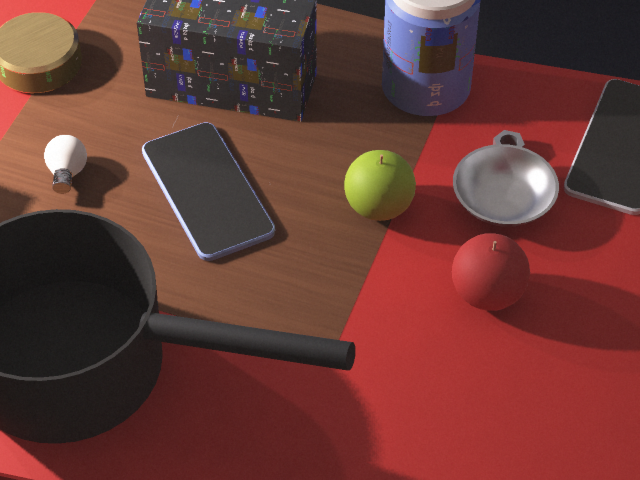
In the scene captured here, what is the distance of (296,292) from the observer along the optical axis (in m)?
1.318

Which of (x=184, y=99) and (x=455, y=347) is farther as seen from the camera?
(x=184, y=99)

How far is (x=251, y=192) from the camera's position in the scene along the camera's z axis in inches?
54.30

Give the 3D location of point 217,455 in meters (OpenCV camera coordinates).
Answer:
(-0.082, 0.173, 1.216)

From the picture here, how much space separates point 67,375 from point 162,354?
0.452 ft

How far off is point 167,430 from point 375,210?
27.1 centimetres

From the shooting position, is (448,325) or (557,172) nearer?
(448,325)

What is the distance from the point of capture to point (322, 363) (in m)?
1.136

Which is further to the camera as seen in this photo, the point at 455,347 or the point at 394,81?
the point at 394,81

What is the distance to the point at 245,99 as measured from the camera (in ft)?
4.717

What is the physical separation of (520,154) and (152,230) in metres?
0.343

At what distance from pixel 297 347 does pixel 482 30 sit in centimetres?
155.6

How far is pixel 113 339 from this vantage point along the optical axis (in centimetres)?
128.2

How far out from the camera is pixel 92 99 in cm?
146.5

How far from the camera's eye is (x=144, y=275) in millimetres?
1250

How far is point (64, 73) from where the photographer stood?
1461 mm

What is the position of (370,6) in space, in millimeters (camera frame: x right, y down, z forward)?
(88, -407, 2640)

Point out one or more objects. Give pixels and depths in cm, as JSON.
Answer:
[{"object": "can", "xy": [38, 52], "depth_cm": 145.5}, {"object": "pot", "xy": [90, 313], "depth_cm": 129.9}]
